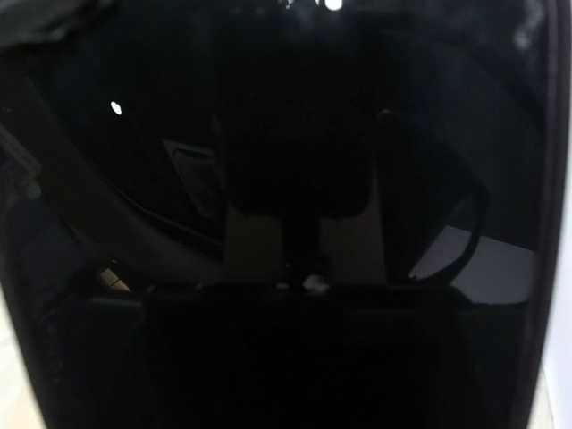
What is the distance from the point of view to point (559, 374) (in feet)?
1.525

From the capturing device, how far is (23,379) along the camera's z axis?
0.583ft
